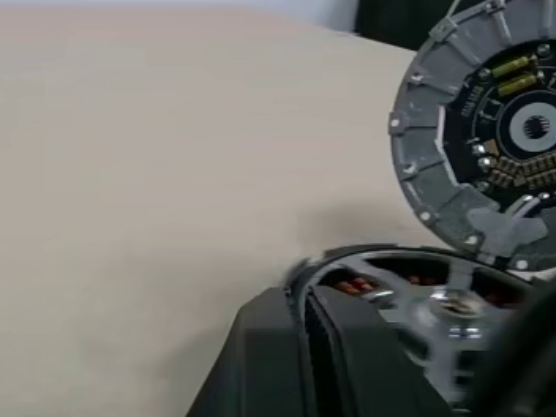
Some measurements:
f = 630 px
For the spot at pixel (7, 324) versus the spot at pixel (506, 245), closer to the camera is the spot at pixel (506, 245).
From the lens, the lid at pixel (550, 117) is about 16 centimetres away.
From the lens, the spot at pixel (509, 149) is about 17 centimetres away.
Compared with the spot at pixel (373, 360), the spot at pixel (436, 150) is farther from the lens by 10 centimetres.
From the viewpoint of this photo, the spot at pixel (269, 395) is 7 centimetres away.
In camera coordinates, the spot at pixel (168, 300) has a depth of 21 centimetres.
